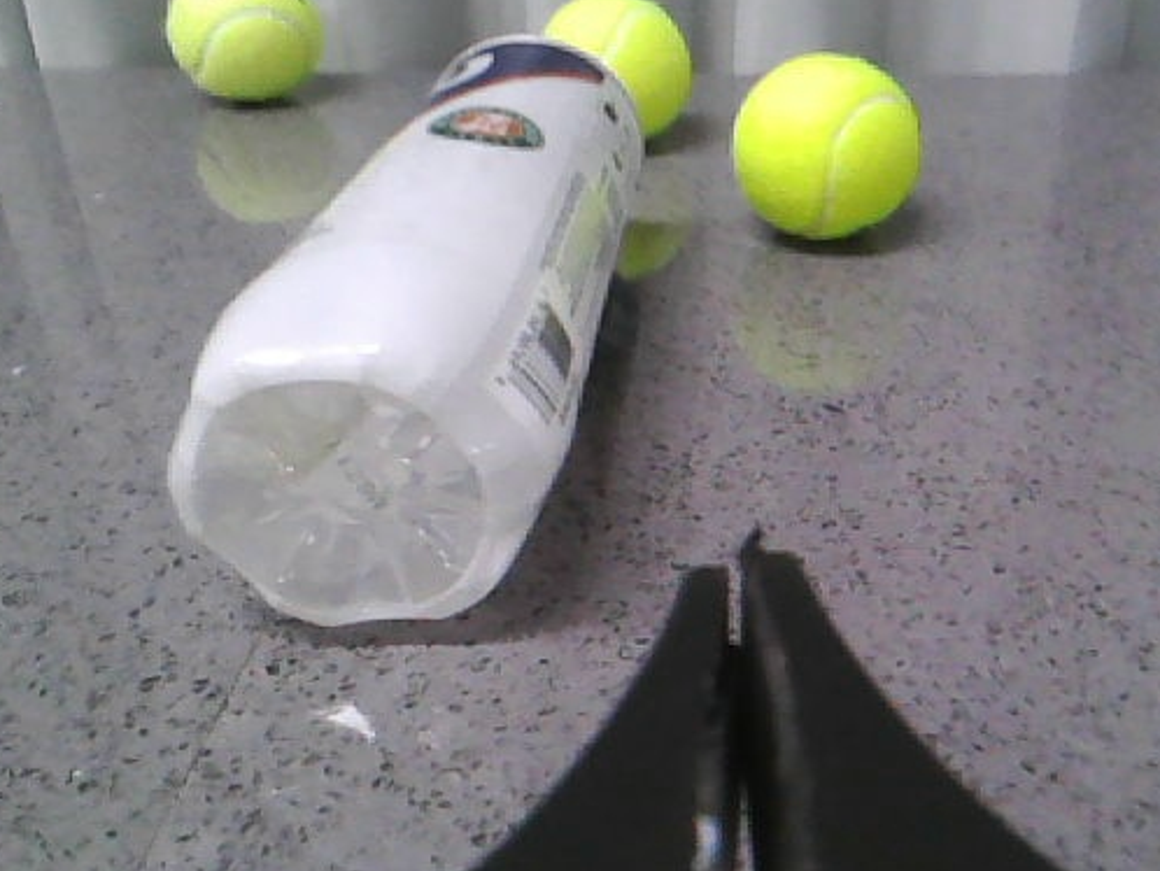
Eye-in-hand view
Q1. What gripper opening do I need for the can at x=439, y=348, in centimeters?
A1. 6.9

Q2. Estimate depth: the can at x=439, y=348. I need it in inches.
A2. 8.3

